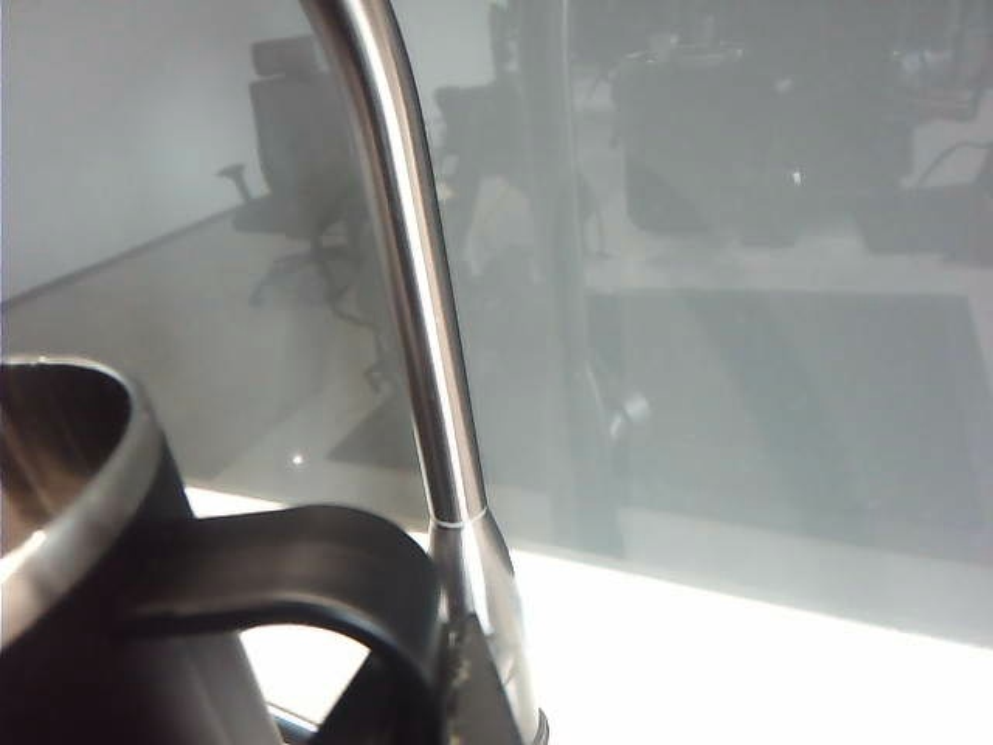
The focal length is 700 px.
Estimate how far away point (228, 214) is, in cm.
35.6
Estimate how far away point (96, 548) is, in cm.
7.5
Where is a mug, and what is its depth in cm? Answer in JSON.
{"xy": [129, 596], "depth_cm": 7.7}
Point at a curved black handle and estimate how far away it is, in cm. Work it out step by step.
Pixel: (329, 567)
Endpoints: (144, 535), (441, 641)
Size in pixels = √((441 − 144)² + (641 − 535)²) = 315 px
Physical size ≈ 3.7 cm
Depth = focal length × physical size ÷ size in pixels = 700 × 3.7 ÷ 315 = 8.2 cm
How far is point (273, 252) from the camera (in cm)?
35.6
